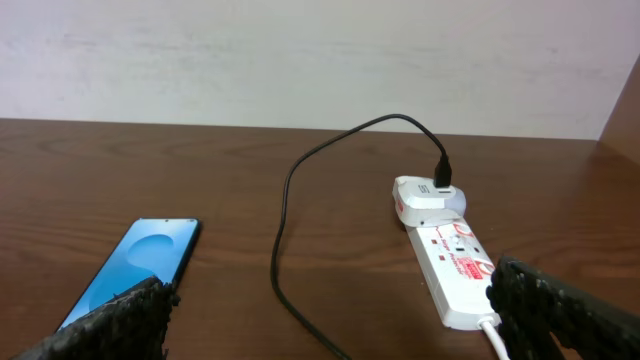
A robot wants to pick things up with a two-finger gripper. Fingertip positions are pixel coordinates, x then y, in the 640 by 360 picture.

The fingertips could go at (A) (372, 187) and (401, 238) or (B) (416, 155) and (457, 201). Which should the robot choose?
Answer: B

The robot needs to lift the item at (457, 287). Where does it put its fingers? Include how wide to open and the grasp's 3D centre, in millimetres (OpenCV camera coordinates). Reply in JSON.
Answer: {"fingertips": [[408, 252], [492, 249]], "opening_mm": 88, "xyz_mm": [132, 71, 317]}

